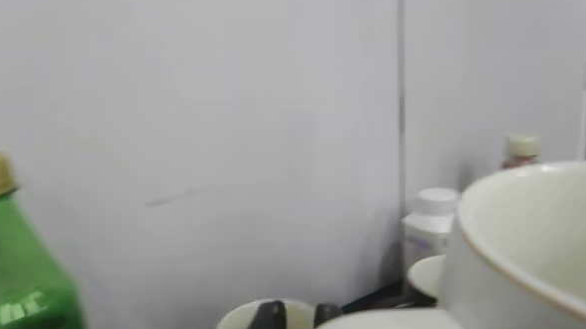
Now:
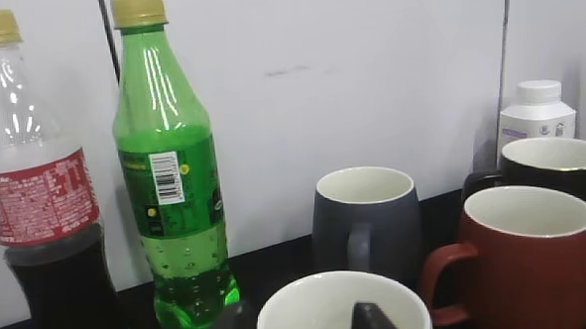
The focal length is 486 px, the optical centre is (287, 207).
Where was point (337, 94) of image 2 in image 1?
[237, 214]
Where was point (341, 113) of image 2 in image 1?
[243, 233]
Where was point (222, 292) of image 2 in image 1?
out of view
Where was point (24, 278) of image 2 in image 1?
out of view
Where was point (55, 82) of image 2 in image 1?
out of view
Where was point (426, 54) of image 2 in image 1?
[328, 166]
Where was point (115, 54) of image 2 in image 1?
out of view
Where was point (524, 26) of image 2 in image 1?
[418, 132]
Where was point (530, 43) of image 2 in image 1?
[426, 147]
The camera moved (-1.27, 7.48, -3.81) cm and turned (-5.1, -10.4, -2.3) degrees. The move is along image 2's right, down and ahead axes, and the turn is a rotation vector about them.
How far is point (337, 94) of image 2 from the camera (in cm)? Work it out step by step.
Same point in image 1: (237, 214)
Lens distortion: small
With the camera's turn undone = (237, 214) rotated by (5.1, 10.4, 2.3) degrees = (326, 170)
Parallax in y = 170 - 94 = 76 px
Pixels from centre = 170 - 207 = -37 px
Depth = (focal length * move down - pixels from centre * move ahead) / parallax = (486 * 7.48 - (-37) * (-3.81)) / 76 = (3635.28 - 140.97) / 76 = 3494.31 / 76 = 46.0 cm
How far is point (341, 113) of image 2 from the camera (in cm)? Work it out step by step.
Same point in image 1: (243, 233)
Lens distortion: small
With the camera's turn undone = (243, 233) rotated by (5.1, 10.4, 2.3) degrees = (331, 190)
Parallax in y = 190 - 113 = 77 px
Pixels from centre = 190 - 207 = -17 px
Depth = (focal length * move down - pixels from centre * move ahead) / parallax = (486 * 7.48 - (-17) * (-3.81)) / 77 = (3635.28 - 64.77) / 77 = 3570.51 / 77 = 46.4 cm
